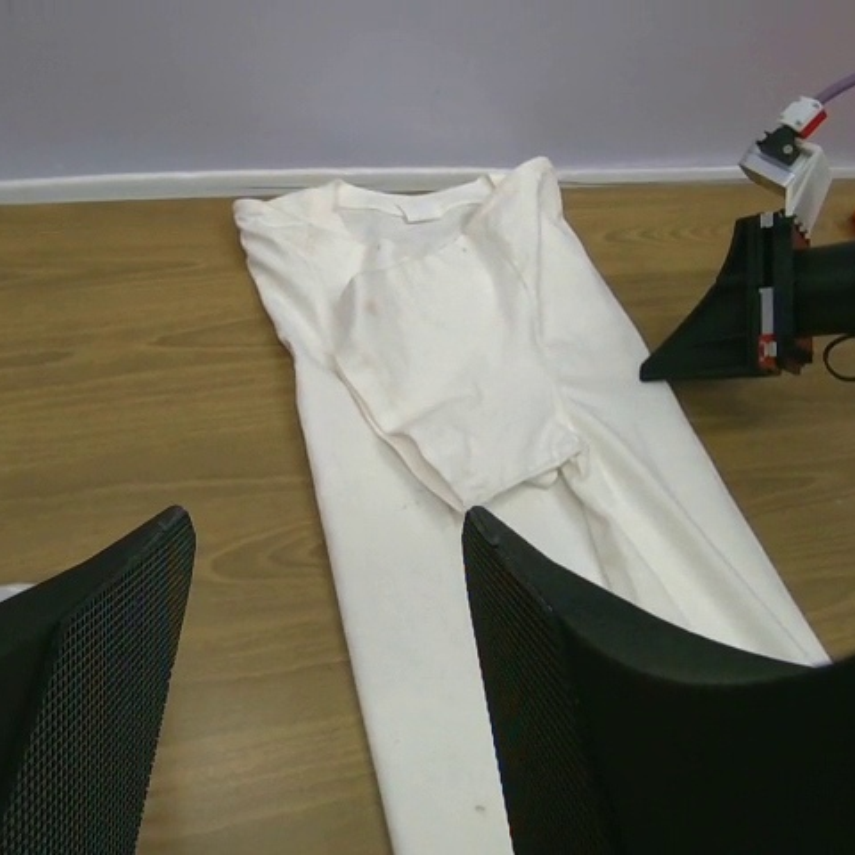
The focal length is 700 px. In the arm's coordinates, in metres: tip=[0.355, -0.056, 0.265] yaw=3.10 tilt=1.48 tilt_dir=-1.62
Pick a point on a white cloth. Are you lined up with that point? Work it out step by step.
White cloth: pixel (458, 337)
Going straight down, the gripper lands at: (285, 746)
Gap right in the image ≈ 0.111 m
Gap up in the image ≈ 0.278 m
Image right, in the arm's axes = (cos(yaw), sin(yaw)) = (cos(3.10), sin(3.10)) = (-0.999, 0.042)
Image up, in the arm's axes = (-sin(yaw), cos(yaw)) = (-0.042, -0.999)
Move = gap right × image right + gap up × image up = 0.111 × (-0.999, 0.042) + 0.278 × (-0.042, -0.999) = (-0.123, -0.273) m
New position = tip + move = (0.355, -0.056) + (-0.123, -0.273) = (0.232, -0.329) m
Length of the move = √((-0.123)² + (-0.273)²) = 0.299 m
Lined up (within 0.02 m)? 0.299 ≥ 0.02, so no
